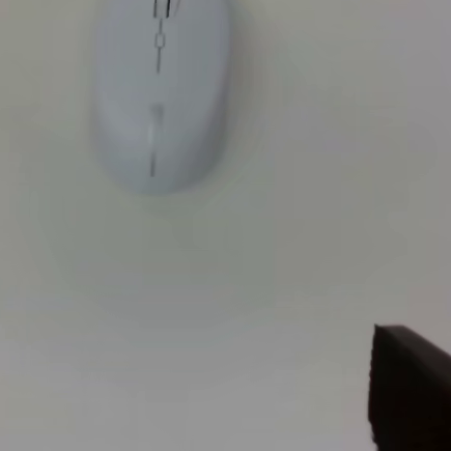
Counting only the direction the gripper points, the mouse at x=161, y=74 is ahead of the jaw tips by 0.173 m.
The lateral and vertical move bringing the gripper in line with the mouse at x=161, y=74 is 0.010 m to the right and 0.020 m up.
